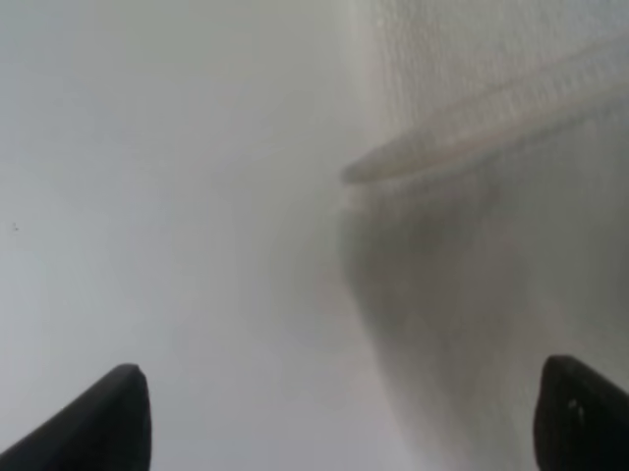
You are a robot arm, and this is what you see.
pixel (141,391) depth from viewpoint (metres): 0.117
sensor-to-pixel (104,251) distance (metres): 0.167
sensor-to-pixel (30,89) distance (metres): 0.160
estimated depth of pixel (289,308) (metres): 0.169
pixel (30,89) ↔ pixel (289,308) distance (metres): 0.091
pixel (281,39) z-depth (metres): 0.157
